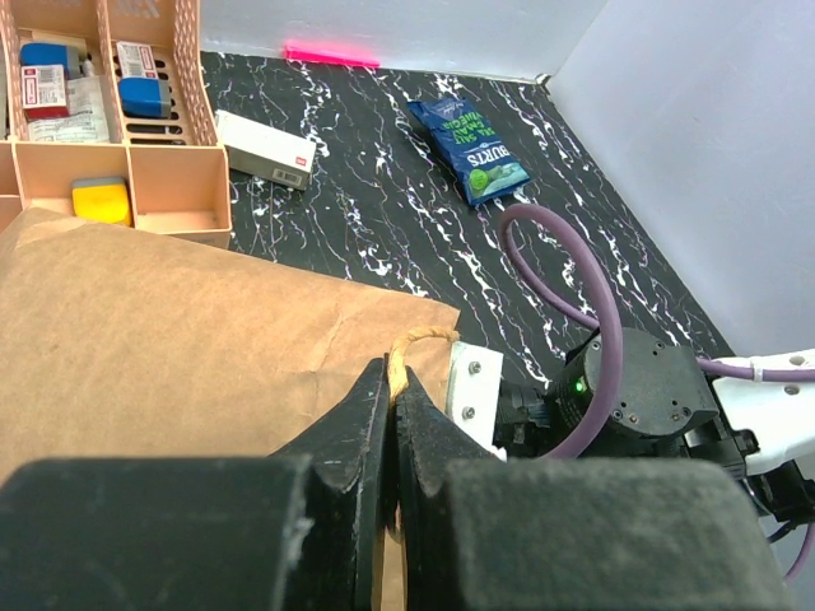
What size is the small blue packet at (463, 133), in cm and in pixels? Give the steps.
True size ~ 17.3 cm
Edge pixels: (442, 99), (501, 194)
Apparent size = sqrt((501 - 442)**2 + (194 - 99)**2) = 112 px
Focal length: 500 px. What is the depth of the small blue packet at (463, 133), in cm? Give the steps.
Distance from the camera = focal length * true size / apparent size = 500 * 17.3 / 112 = 77.2 cm
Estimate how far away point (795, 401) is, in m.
0.274
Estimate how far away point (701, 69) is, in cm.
78.1
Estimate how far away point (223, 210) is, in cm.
49.1
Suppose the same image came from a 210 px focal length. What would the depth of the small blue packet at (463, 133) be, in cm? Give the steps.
Distance from the camera = focal length * true size / apparent size = 210 * 17.3 / 112 = 32.4 cm
